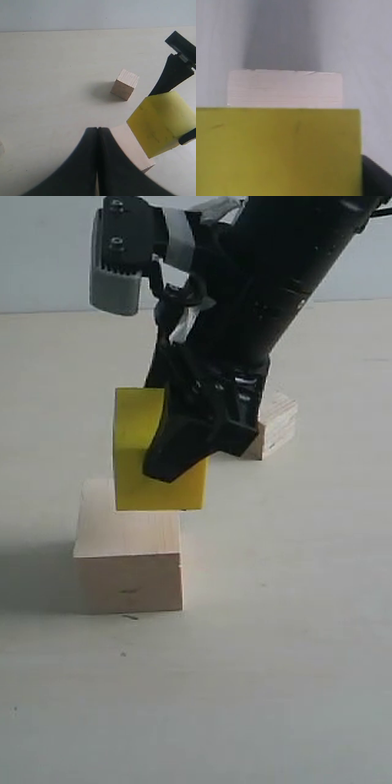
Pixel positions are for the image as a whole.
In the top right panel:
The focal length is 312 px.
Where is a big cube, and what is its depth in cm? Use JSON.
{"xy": [284, 89], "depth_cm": 22.0}
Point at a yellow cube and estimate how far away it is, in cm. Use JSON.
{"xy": [270, 181], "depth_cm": 9.8}
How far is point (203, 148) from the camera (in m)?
0.100
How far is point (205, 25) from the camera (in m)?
0.314
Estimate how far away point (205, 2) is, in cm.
31.8
